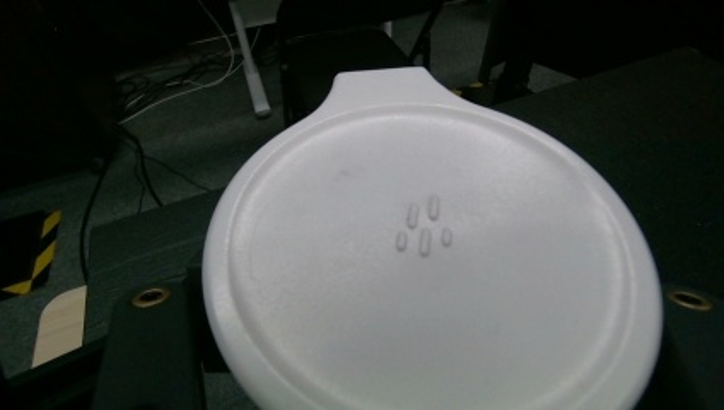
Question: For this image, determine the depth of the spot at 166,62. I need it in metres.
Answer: Approx. 2.210 m

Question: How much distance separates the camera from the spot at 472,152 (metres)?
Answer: Approx. 0.083 m

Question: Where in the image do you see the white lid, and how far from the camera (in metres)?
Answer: 436,257, 0.071 m

